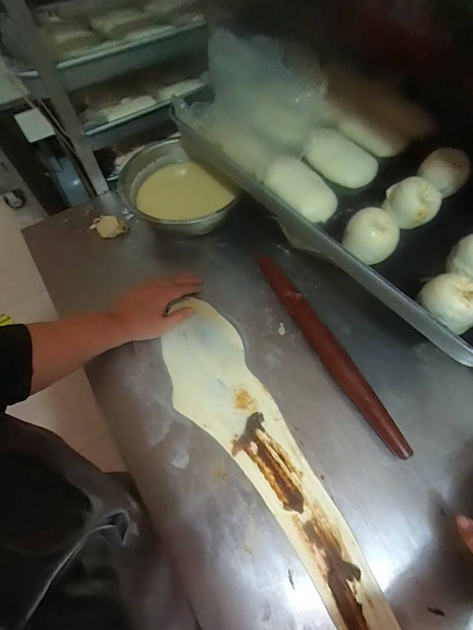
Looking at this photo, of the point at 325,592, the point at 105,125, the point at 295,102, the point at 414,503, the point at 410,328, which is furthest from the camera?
the point at 105,125

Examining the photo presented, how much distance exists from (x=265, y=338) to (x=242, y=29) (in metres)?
0.55

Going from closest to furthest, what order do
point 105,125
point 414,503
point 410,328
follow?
1. point 414,503
2. point 410,328
3. point 105,125

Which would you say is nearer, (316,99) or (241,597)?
(241,597)

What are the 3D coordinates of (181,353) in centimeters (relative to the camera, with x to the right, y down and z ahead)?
(-8.2, 5.7, 48.9)

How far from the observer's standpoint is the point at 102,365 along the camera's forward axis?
0.47m

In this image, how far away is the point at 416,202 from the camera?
1.382 feet

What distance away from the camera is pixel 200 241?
1.980ft

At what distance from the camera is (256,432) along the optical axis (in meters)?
0.43

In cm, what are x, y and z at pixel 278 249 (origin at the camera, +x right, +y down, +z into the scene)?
(7.3, -11.4, 57.4)

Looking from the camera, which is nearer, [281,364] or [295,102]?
[281,364]

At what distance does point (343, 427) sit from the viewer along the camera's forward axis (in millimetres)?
424

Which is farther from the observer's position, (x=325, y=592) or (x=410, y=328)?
(x=410, y=328)

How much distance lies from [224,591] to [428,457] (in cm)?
28.1

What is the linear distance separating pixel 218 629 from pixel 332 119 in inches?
27.43

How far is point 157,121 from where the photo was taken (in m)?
0.67

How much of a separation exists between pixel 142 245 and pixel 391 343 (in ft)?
1.52

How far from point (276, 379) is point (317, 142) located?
370mm

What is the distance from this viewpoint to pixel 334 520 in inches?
14.95

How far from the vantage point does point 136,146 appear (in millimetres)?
742

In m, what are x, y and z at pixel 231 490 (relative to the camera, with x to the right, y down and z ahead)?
(-0.006, 0.212, 0.399)

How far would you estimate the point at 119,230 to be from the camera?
1.989 feet

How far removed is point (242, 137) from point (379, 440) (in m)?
0.49
